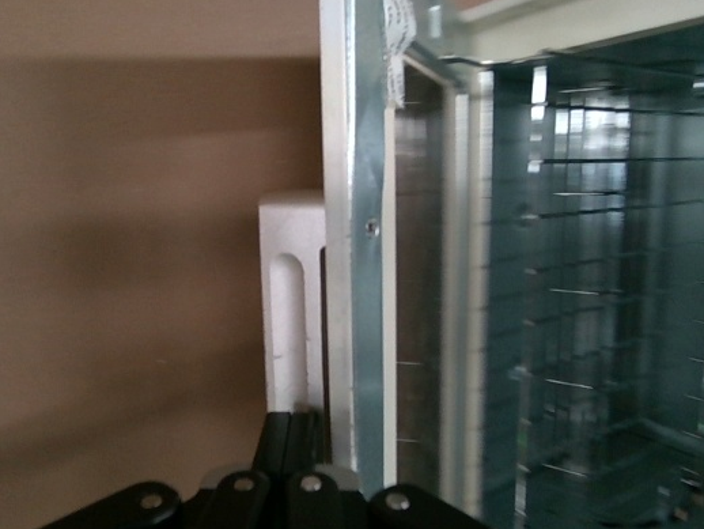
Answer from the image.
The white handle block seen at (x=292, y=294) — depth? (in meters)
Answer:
0.157 m
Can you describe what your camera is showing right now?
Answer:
My black gripper is at a white, grooved handle-like piece beside a metal-edged frame, with a plain brown surface on the left and a dark, glassy-looking interior with rack-like lines on the right.
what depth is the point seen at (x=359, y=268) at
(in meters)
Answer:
0.140 m
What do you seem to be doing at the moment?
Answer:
I seem to be reaching for or gripping the white handle-like piece, perhaps to move the panel it's next to.
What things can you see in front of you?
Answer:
Black gripper, white grooved piece, metal-edged frame, brown surface, dark interior with rack-like lines
